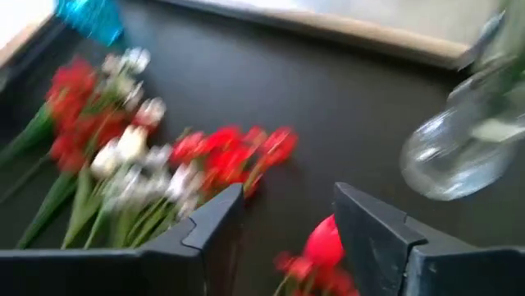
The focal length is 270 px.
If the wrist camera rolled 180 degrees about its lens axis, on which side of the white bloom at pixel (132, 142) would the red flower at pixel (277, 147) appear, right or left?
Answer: left
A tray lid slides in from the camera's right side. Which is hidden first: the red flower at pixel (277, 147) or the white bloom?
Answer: the red flower
